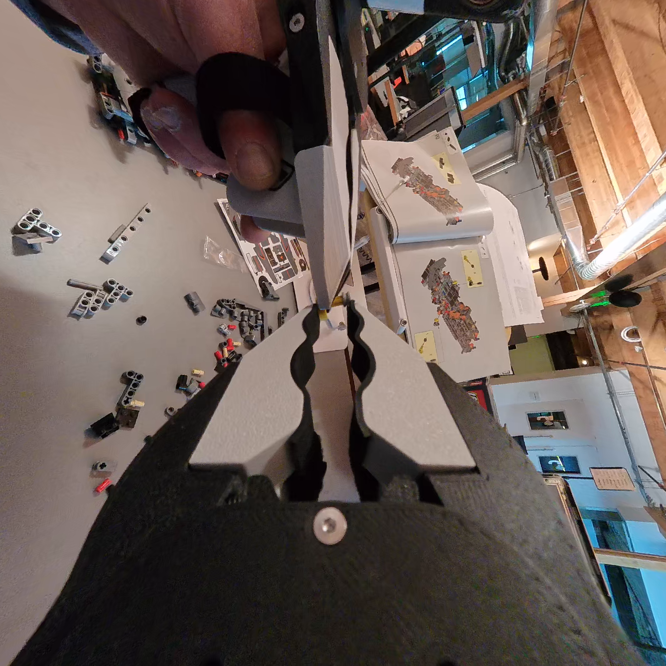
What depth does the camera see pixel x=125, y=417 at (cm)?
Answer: 25.2
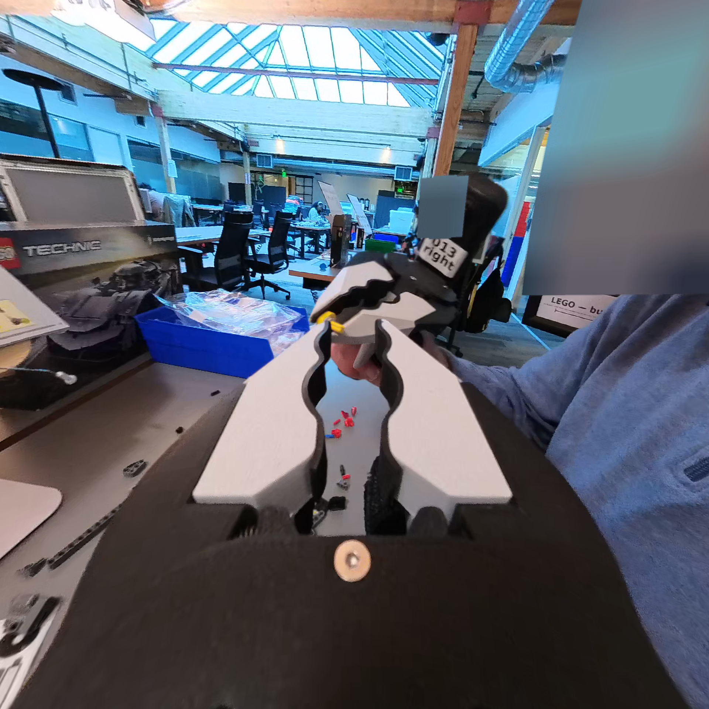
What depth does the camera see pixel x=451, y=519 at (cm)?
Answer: 6.3
